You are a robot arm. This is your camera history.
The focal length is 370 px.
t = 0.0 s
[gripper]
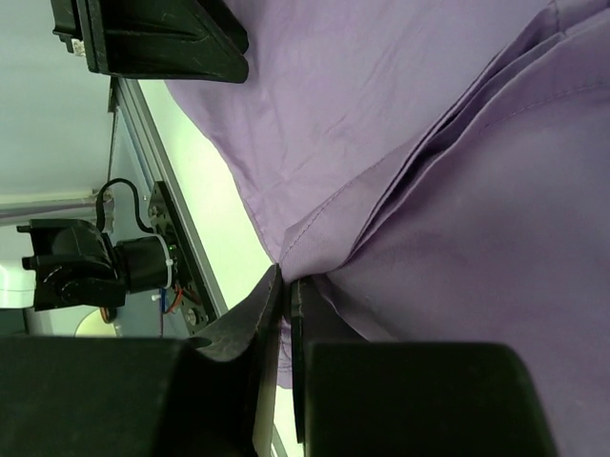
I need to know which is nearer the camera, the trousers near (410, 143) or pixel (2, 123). the trousers near (410, 143)
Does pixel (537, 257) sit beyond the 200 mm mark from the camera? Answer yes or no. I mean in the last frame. no
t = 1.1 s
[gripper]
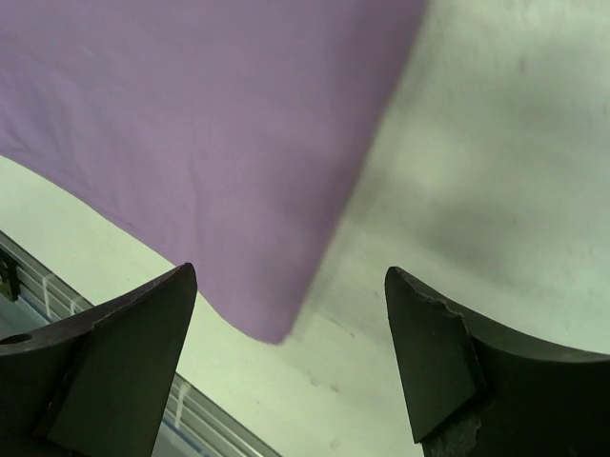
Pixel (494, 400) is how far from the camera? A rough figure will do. 67 mm
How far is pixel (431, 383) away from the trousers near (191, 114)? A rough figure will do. 185 mm
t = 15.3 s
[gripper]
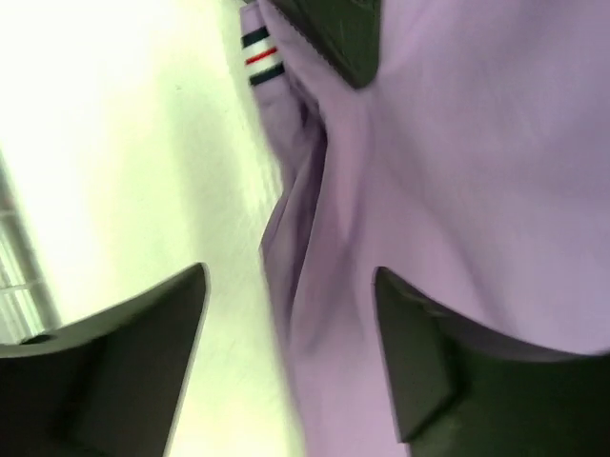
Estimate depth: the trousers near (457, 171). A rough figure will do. 180 mm
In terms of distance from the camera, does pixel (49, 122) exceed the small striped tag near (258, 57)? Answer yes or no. yes
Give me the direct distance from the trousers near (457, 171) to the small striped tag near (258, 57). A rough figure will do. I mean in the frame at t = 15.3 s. 114 mm
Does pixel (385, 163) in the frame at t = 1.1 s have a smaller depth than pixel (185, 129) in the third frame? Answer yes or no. yes
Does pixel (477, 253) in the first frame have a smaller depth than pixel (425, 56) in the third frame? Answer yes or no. yes
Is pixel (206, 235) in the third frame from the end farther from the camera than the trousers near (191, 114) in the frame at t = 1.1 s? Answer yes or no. yes
